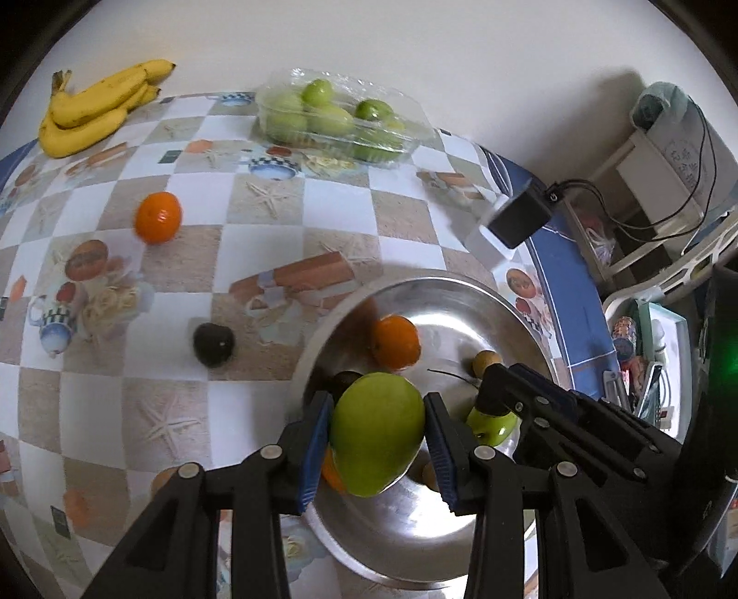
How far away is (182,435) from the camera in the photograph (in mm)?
138

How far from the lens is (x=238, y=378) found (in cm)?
16.5

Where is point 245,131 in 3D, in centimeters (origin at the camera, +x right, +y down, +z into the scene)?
(-14.5, -21.8, 24.1)

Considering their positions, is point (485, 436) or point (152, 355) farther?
point (485, 436)

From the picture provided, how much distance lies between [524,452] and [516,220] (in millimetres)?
224

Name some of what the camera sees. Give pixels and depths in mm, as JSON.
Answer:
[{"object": "green mango", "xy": [377, 431], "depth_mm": 97}, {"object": "steel bowl", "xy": [461, 288], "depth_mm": 220}]

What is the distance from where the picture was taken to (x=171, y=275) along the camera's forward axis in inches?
6.60

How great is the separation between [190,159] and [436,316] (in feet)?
0.930

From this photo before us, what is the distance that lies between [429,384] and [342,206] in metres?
0.174

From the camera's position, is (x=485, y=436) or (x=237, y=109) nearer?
(x=485, y=436)

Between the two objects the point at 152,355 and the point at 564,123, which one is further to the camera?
the point at 564,123

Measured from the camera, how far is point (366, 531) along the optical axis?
0.495ft

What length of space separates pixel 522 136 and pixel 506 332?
1.385 ft

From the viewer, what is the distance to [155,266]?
0.164m

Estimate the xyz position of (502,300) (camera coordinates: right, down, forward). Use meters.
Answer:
(0.112, -0.021, 0.229)

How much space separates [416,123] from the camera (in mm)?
271

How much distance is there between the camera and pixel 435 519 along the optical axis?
0.174m

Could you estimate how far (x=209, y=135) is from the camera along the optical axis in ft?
0.725
